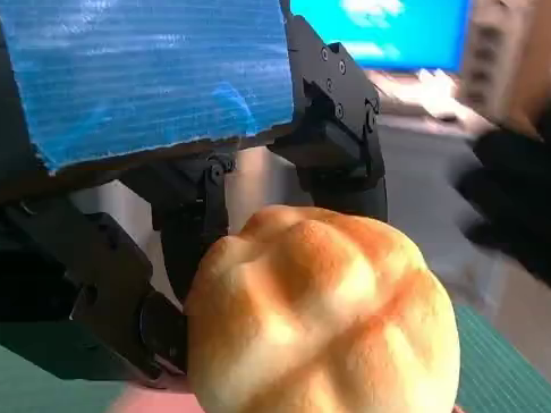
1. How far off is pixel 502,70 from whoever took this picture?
420.1 centimeters
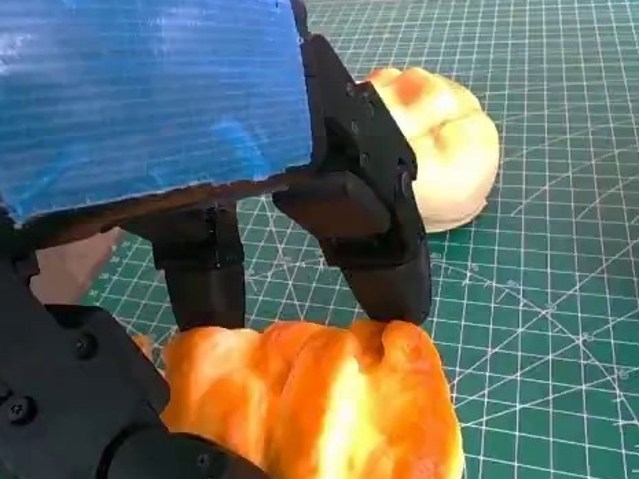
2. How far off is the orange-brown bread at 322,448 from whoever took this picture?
12.2 centimeters
